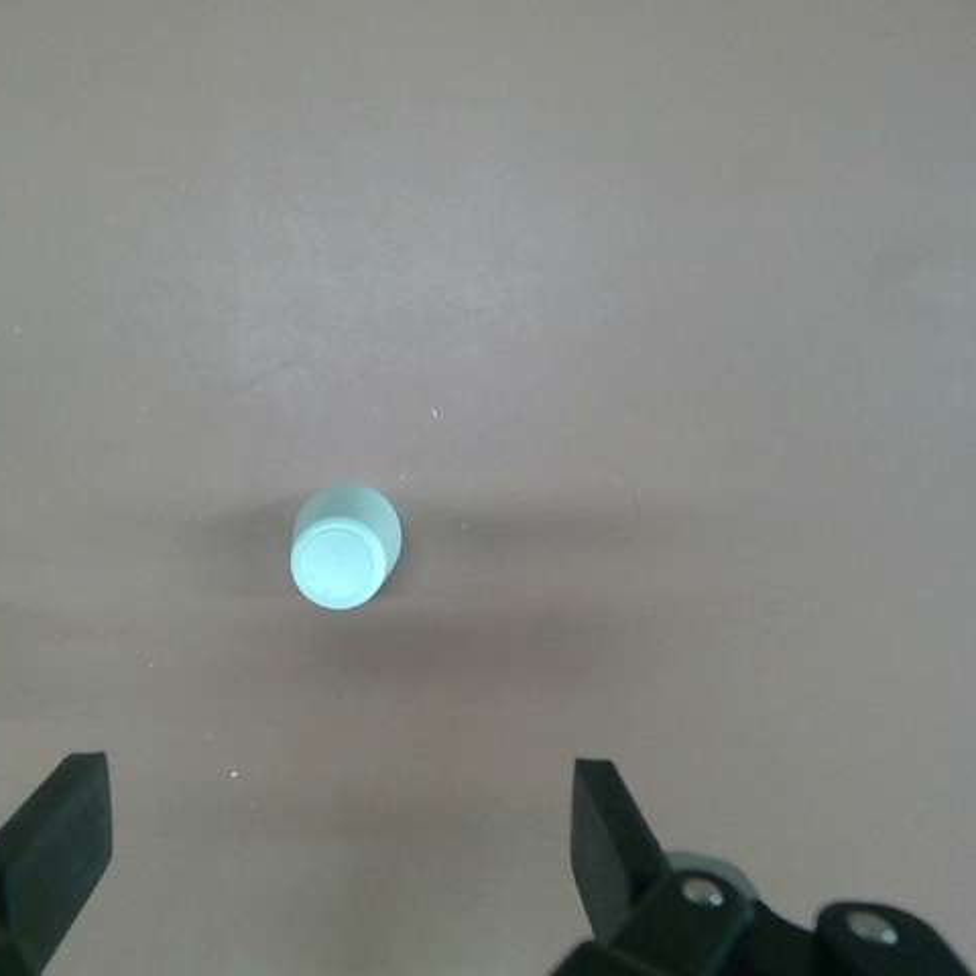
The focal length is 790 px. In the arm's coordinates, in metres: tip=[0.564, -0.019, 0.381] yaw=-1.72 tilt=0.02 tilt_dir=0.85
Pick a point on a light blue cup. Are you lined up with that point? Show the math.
Light blue cup: pixel (348, 527)
Going straight down, the gripper lands at: (386, 529)
Error right in the image ≈ -0.021 m
Error up in the image ≈ 0.007 m
Image right, in the arm's axes = (cos(yaw), sin(yaw)) = (cos(-1.72), sin(-1.72)) = (-0.149, -0.989)
Image up, in the arm's axes = (-sin(yaw), cos(yaw)) = (0.989, -0.149)
Move = error right × image right + error up × image up = -0.021 × (-0.149, -0.989) + 0.007 × (0.989, -0.149) = (0.010, 0.020) m
New position = tip + move = (0.564, -0.019) + (0.010, 0.020) = (0.574, 0.001) m
Length of the move = √(0.010² + 0.020²) = 0.022 m
Lined up (within 0.02 m)? 0.022 ≥ 0.02, so no
